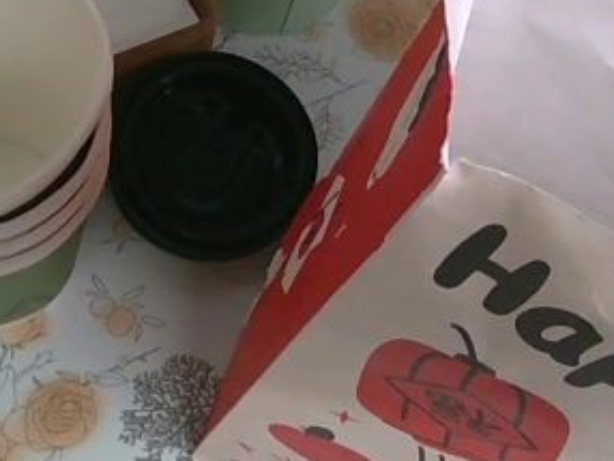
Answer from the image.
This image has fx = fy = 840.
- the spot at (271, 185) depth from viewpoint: 37.7 cm
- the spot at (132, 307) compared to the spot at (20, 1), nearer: the spot at (20, 1)
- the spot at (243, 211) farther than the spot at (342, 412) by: 15.8 cm
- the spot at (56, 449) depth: 34.0 cm
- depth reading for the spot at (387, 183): 15.8 cm
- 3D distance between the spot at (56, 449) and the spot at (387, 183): 23.3 cm
